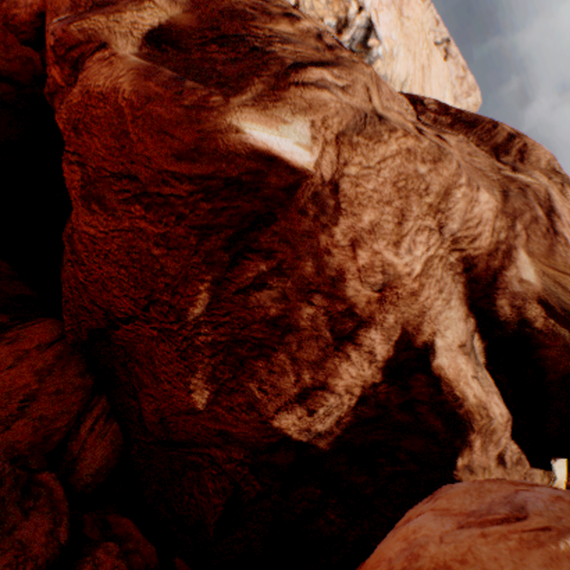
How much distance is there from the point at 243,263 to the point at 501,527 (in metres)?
6.29

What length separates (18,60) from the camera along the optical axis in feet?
75.7

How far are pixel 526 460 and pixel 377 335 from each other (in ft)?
20.5

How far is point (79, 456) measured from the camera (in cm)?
1279

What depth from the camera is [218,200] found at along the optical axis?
940 centimetres

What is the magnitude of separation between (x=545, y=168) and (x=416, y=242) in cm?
1044

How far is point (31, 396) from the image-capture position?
1289cm

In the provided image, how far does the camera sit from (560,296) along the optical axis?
36.5 ft

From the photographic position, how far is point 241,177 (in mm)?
9241

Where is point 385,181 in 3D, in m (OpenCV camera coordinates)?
(2.01, -2.05, 9.66)

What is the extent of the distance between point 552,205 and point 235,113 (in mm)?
9404

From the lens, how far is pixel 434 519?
20.6 feet

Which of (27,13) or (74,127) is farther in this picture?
(27,13)

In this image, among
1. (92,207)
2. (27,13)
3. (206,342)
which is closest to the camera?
(206,342)

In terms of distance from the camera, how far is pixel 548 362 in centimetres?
1097

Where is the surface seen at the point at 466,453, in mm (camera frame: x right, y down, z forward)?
(4166, 3962, 10350)

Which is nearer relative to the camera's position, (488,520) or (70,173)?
(488,520)

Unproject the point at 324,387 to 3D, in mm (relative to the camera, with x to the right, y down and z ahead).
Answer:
(851, 2317, 9839)

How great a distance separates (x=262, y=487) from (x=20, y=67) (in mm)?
24217

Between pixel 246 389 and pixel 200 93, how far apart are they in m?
6.26

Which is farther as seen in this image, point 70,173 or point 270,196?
point 70,173

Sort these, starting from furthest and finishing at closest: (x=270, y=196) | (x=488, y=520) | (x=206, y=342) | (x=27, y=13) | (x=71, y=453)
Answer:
(x=27, y=13) → (x=71, y=453) → (x=206, y=342) → (x=270, y=196) → (x=488, y=520)

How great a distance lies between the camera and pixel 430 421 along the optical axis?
10.2m
